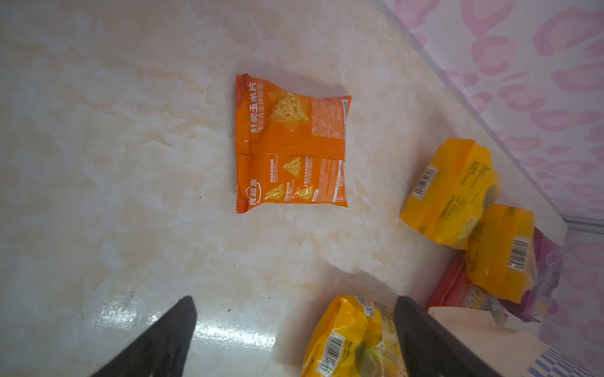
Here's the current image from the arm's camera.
### Counting the yellow packet at 456,189 and the orange packet at 290,128, how many lie further right in the image than the orange packet at 290,128: none or one?
one

### If the image is turned a quarter turn clockwise, does the orange packet at 290,128 end up lower or higher than the yellow packet at 456,189?
higher

